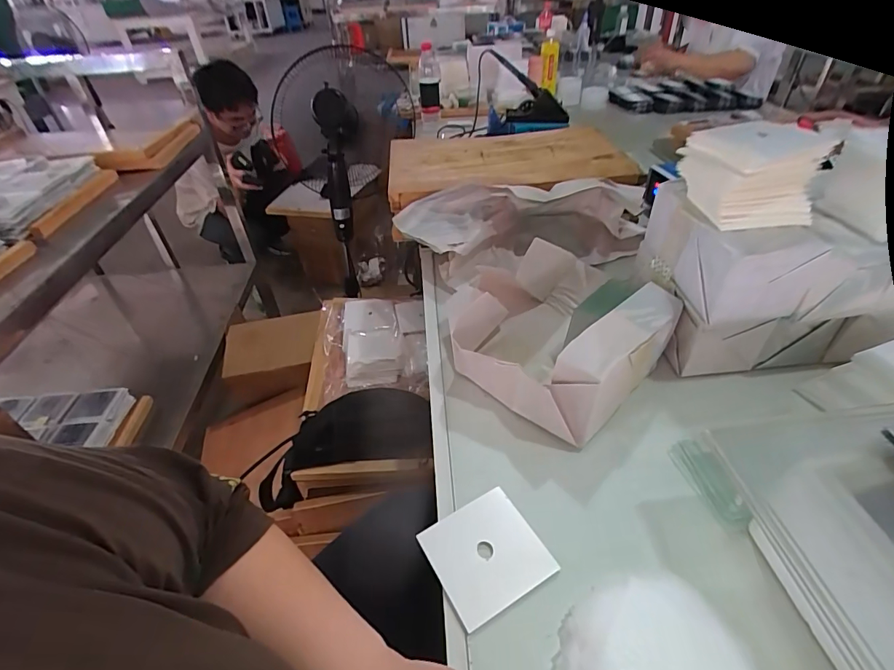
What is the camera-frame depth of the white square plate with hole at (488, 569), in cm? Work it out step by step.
Edge pixels: (443, 591), (532, 528)
Actual span across the line of sight ≈ 10.1 cm
Span in pixels = √((532 - 443)² + (591 - 528)²) = 109 px
Focal length ≈ 440 px
Depth = focal length · actual span / span in pixels = 440 · 10.1 / 109 = 40.8 cm
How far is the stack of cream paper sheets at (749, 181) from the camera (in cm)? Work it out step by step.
Edge pixels: (678, 152), (841, 140)
Actual span across the line of sight ≈ 18.5 cm
Span in pixels = √((841 - 678)² + (152 - 140)²) = 163 px
Depth = focal length · actual span / span in pixels = 440 · 18.5 / 163 = 49.9 cm
